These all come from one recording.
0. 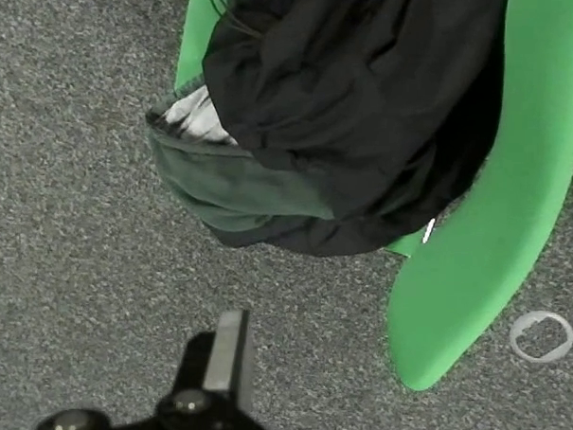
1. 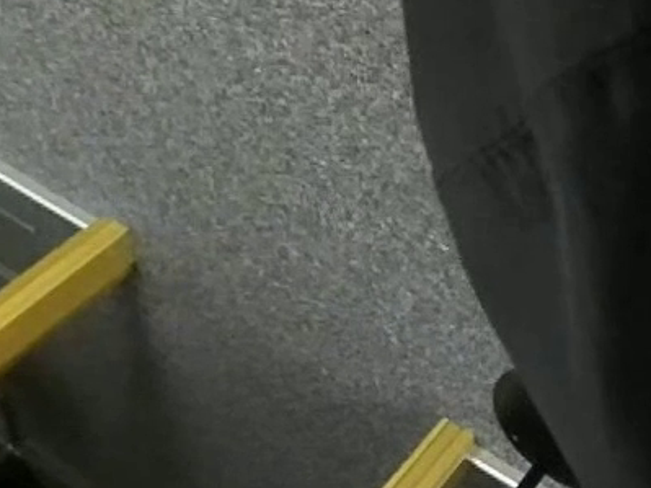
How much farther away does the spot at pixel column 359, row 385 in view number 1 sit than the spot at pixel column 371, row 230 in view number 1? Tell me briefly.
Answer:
Close to 0.39 metres.
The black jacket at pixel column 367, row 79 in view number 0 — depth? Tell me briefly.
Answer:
Approximately 0.79 metres.
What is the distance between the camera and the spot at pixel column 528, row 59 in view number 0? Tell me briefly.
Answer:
It's about 0.62 metres away.
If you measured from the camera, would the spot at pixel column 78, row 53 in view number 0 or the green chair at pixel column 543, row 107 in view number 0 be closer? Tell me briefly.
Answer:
The green chair at pixel column 543, row 107 in view number 0 sits closer.
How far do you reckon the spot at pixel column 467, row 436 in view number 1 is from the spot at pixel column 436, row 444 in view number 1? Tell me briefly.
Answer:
Somewhere around 0.07 metres.
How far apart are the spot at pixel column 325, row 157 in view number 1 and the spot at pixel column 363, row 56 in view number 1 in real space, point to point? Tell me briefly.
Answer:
They're about 0.28 metres apart.
